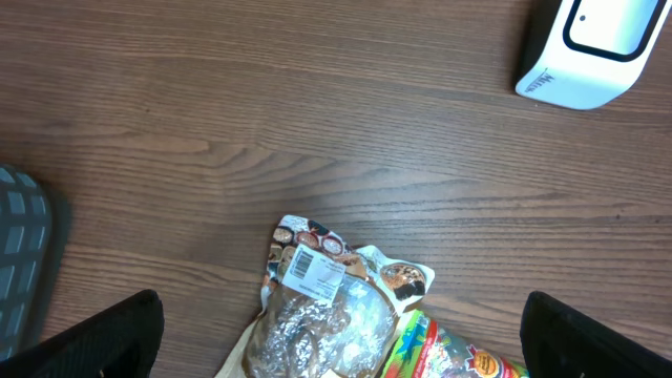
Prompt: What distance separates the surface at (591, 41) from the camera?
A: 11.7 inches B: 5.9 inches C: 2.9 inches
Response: A

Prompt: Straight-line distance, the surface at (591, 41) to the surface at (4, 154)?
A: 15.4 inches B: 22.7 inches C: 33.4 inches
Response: B

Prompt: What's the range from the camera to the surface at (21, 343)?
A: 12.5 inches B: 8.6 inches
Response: A

